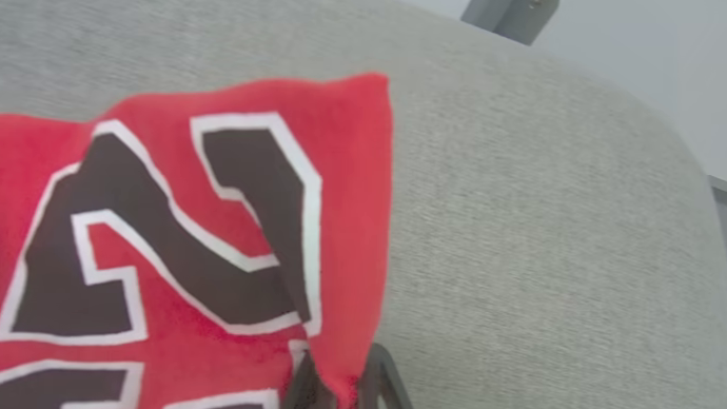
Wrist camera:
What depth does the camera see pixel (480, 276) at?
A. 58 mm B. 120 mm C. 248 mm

C.

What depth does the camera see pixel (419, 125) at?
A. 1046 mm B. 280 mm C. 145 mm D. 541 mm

B.

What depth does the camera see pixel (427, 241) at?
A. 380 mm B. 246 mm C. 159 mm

B.

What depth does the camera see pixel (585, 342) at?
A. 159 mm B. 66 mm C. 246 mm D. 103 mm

C.

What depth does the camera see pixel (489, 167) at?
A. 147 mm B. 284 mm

B.

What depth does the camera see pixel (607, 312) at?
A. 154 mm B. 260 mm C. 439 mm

B.

